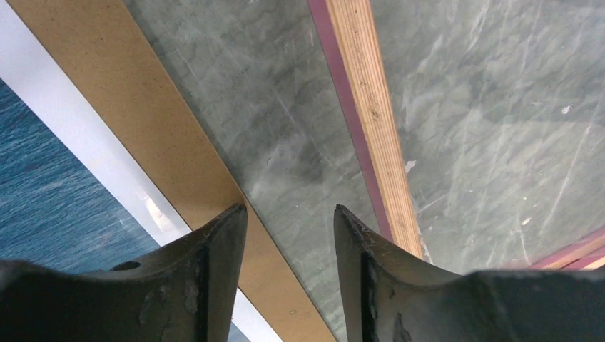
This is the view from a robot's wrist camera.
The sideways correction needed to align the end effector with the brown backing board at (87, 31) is 6.5 centimetres left.
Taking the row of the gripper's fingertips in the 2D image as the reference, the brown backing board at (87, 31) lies above it.
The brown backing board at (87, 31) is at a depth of 10.1 centimetres.
